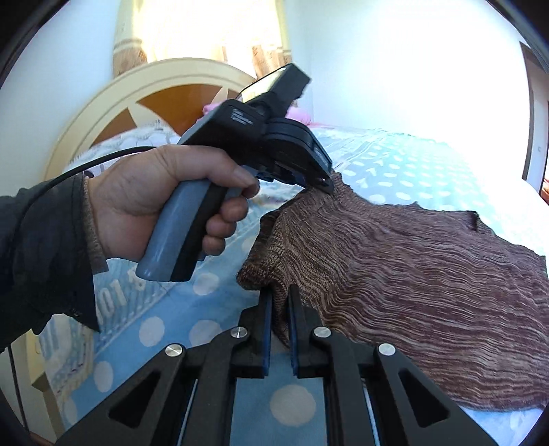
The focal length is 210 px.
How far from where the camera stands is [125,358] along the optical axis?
120 millimetres

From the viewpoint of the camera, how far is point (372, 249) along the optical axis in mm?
197

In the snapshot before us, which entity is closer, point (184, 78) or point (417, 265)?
point (417, 265)

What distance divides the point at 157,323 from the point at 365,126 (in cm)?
224.4

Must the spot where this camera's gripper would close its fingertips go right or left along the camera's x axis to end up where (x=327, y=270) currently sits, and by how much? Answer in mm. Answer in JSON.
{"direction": "right", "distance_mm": 44}

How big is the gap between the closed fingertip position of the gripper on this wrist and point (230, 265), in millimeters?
89

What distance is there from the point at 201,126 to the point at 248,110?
31 millimetres

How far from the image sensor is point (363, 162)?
45.4cm

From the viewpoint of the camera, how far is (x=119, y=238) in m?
0.112

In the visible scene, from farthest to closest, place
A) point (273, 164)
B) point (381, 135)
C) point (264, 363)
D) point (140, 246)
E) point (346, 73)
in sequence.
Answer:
point (346, 73) > point (381, 135) > point (273, 164) > point (140, 246) > point (264, 363)

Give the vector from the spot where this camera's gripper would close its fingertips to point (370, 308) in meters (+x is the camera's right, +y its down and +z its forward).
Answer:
(0.071, 0.018, 0.012)

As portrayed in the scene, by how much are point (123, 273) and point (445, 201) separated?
1.650 feet

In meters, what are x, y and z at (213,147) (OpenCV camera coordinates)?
(-0.041, -0.060, 0.128)

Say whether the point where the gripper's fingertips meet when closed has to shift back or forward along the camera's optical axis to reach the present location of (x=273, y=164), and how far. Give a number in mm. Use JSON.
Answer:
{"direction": "forward", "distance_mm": 25}

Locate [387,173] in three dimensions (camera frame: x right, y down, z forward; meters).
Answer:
(0.238, -0.133, 0.392)

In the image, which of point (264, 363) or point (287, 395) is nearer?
point (264, 363)

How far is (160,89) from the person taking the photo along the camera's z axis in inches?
30.09

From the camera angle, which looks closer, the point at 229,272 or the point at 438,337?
the point at 438,337

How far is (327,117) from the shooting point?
77.49 inches

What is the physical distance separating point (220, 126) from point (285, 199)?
20.6 centimetres

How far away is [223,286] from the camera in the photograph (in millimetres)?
183

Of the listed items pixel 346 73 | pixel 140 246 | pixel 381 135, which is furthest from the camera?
pixel 346 73

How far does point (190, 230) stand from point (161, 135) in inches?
28.24

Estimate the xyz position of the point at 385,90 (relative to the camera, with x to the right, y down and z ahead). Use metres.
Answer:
(1.048, -1.390, 1.460)

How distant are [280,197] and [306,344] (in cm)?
26.5

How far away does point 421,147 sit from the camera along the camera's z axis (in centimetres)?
67.0

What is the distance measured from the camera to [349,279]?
17.2 cm
